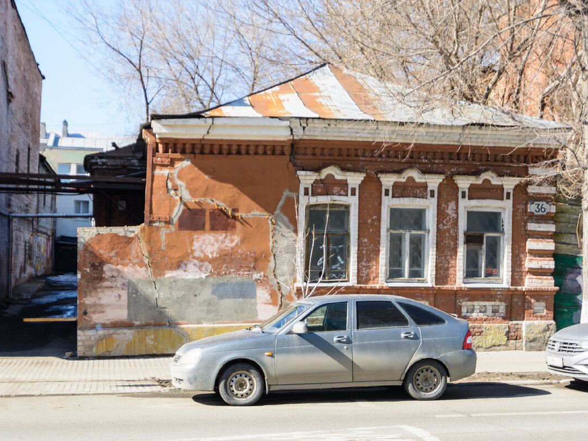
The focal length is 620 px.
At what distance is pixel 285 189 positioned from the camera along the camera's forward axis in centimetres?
1304

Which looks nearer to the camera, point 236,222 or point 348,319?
point 348,319

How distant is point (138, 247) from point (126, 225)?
5406 mm

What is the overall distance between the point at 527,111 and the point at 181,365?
55.0 feet

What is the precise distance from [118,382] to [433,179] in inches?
301

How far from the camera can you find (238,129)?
12441 millimetres

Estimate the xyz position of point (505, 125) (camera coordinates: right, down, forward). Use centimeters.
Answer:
(450, -203, 1318)

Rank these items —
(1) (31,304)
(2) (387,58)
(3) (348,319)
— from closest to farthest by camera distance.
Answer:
(3) (348,319), (2) (387,58), (1) (31,304)

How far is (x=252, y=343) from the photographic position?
829 cm

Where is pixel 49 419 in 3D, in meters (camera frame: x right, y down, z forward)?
(-2.98, 2.43, 7.52)

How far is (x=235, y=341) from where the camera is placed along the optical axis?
828 centimetres

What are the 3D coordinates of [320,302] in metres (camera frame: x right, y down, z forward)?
(0.38, 1.17, 8.81)

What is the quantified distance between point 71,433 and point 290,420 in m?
2.49

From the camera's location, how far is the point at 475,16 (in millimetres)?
18616

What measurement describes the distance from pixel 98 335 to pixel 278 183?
4.77m

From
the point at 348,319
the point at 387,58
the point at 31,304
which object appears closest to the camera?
the point at 348,319

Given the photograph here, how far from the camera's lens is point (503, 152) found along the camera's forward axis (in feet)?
44.9

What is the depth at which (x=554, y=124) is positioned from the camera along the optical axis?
1401 cm

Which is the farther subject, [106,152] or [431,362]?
[106,152]

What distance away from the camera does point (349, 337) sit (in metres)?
8.60

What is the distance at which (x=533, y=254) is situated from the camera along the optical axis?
1387cm

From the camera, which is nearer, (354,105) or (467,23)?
(354,105)

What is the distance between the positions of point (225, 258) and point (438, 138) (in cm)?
521
